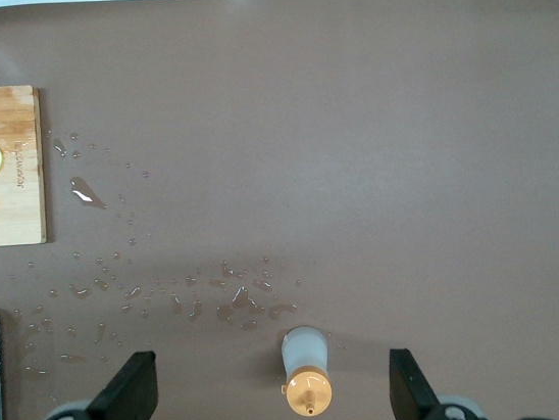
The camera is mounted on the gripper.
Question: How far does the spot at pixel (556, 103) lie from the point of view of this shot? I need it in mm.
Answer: The camera sees the spot at pixel (556, 103) at a depth of 604 millimeters.

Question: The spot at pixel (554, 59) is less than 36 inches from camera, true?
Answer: yes

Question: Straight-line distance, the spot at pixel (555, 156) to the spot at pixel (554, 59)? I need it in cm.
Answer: The actual distance between the spot at pixel (555, 156) and the spot at pixel (554, 59) is close to 15.5 centimeters.

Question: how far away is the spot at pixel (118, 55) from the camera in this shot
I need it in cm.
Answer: From where the picture was taken, the spot at pixel (118, 55) is about 62.3 centimeters away.

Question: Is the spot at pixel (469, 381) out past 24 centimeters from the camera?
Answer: yes

